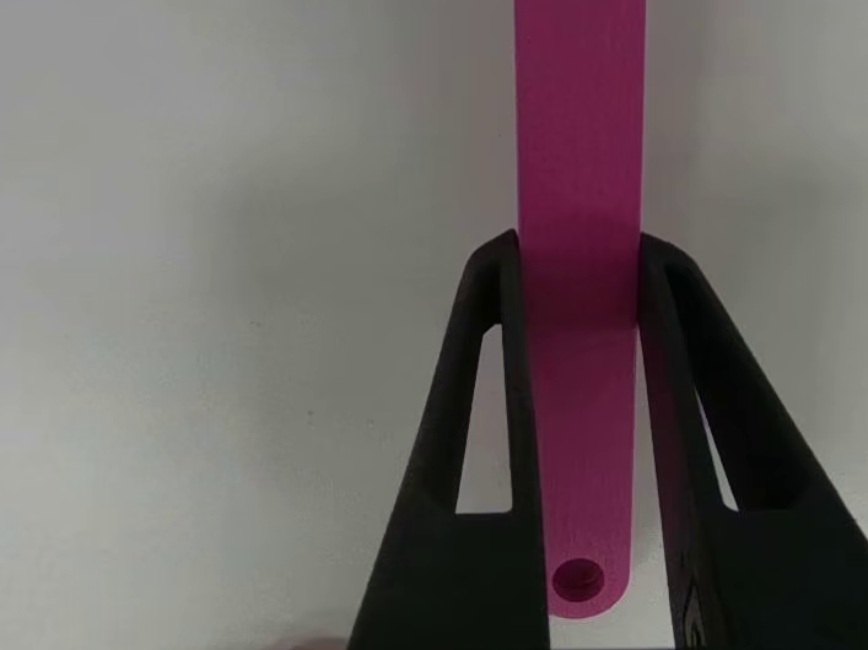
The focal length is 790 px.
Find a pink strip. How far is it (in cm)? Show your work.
Location: (580, 228)
Opposite edges: (518, 239), (640, 239)
Apparent size = 640 - 518 = 122 px
True size ~ 1.7 cm
Depth = focal length * true size / apparent size = 790 * 1.7 / 122 = 11.0 cm
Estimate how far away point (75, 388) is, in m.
0.14
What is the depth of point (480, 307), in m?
0.11
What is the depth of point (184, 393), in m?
0.14
